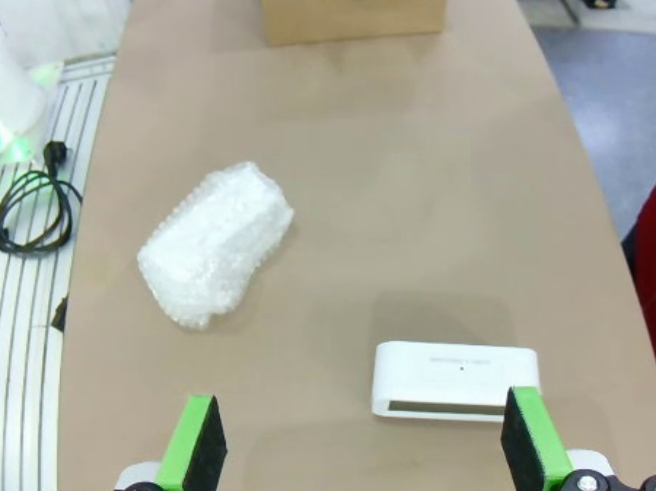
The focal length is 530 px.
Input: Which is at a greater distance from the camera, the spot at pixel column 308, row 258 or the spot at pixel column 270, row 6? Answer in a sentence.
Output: The more distant is the spot at pixel column 270, row 6.
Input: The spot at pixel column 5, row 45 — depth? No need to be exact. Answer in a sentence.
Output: I'd say 716 mm.
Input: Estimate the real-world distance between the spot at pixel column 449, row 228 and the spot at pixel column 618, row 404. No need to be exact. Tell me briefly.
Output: Somewhere around 248 mm.
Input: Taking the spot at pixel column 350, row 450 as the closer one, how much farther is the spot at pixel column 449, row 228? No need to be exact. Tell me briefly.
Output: 100 mm.
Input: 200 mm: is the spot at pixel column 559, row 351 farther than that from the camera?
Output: Yes.
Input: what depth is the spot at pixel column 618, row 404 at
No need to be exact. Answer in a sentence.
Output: I'd say 439 mm.
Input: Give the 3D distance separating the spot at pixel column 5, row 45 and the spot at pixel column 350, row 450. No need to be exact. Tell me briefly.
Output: Roughly 795 mm in a straight line.
